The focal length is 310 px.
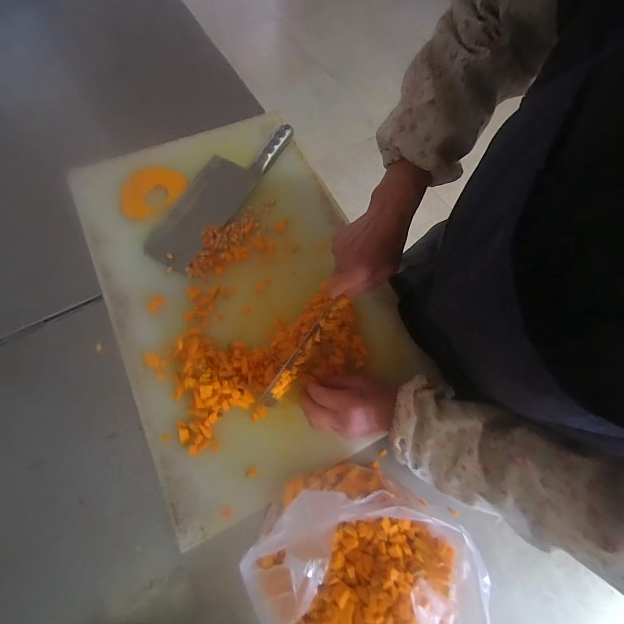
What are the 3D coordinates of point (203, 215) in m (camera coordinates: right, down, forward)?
(-0.170, -0.152, 0.478)

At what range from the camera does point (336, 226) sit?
485 mm

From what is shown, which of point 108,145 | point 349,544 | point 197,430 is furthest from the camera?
point 108,145

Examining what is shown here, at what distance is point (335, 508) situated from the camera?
0.292 meters

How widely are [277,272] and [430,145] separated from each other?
0.255 m

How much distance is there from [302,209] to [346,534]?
442mm

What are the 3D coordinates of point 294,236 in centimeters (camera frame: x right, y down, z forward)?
(-2.9, -11.8, 47.9)

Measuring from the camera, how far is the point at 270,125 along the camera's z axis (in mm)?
559

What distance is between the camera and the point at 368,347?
0.412 metres

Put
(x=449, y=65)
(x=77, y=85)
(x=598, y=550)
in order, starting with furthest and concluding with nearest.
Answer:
(x=77, y=85), (x=449, y=65), (x=598, y=550)

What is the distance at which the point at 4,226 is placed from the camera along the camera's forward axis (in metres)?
1.051

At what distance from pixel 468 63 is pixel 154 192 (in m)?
0.458

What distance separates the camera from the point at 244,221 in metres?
0.475

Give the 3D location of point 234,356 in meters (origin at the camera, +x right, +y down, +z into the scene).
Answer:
(-0.099, 0.056, 0.391)

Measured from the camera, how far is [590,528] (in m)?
0.218

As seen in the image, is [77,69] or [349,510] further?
[77,69]

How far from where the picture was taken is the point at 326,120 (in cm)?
170.2

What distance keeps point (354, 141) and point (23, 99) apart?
141.6cm

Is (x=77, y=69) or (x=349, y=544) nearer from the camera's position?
(x=349, y=544)

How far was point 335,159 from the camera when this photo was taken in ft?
5.536

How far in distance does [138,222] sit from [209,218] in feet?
0.354

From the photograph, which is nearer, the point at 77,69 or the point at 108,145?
the point at 77,69

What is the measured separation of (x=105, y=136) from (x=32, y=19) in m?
0.349
